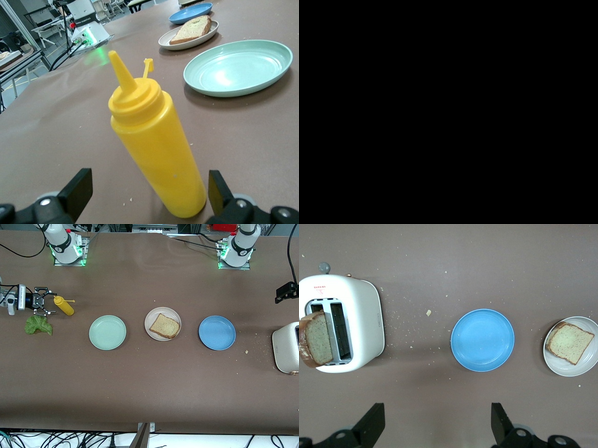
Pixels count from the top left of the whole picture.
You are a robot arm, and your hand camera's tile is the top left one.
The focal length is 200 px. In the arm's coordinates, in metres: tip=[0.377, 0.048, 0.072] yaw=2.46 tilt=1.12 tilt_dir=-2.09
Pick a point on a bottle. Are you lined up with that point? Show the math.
Bottle: at (154, 142)
Spot straight below the gripper: (152, 173)
Offset right in the picture ≈ 0.017 m
Offset up in the picture ≈ -0.005 m, ignoring height (the point only appears above the landing spot because of the viewpoint)
Picture right, in the arm's axes = (cos(yaw), sin(yaw)) = (cos(2.46), sin(2.46)) = (-0.777, 0.630)
Picture up, in the arm's axes = (-sin(yaw), cos(yaw)) = (-0.630, -0.777)
Move = offset right * picture right + offset up * picture up = 0.017 * (-0.777, 0.630) + (-0.005) * (-0.630, -0.777) = (-0.010, 0.015) m
Goal = tip + move = (0.377, 0.048) + (-0.010, 0.015) = (0.367, 0.063) m
Length of the move = sqrt((-0.010)^2 + 0.015^2) = 0.018 m
Lined up (within 0.02 m)? 0.018 < 0.02, so yes
